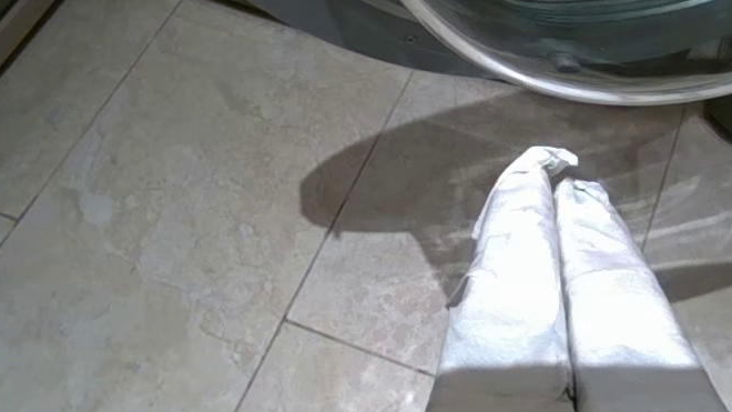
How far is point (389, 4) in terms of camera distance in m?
0.445

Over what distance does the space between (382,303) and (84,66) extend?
52.3 centimetres

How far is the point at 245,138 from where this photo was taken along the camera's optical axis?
932 millimetres

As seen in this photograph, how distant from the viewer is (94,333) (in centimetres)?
83.8

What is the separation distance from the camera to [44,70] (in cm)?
102.5

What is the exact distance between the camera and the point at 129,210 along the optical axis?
2.973 ft

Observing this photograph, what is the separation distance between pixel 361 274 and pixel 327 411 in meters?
0.155

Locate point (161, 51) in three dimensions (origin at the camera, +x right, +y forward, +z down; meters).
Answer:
(-0.263, 1.014, -0.202)

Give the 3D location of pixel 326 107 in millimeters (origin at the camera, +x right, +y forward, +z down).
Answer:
(-47, 938, -124)

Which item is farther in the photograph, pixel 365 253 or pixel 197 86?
pixel 197 86

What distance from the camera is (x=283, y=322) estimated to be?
81.1 centimetres

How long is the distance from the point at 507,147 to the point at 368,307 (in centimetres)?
25.9

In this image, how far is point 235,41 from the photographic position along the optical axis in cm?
100.6

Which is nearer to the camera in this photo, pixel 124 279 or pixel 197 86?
pixel 124 279

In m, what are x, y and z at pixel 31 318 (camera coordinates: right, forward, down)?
(-0.362, 0.859, 0.124)

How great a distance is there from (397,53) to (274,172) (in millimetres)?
443

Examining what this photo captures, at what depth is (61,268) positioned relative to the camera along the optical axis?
0.884m

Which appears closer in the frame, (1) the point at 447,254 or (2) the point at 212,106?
(1) the point at 447,254

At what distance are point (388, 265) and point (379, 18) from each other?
41.4 centimetres

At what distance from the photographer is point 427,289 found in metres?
0.804

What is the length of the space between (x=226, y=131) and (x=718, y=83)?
2.245 feet
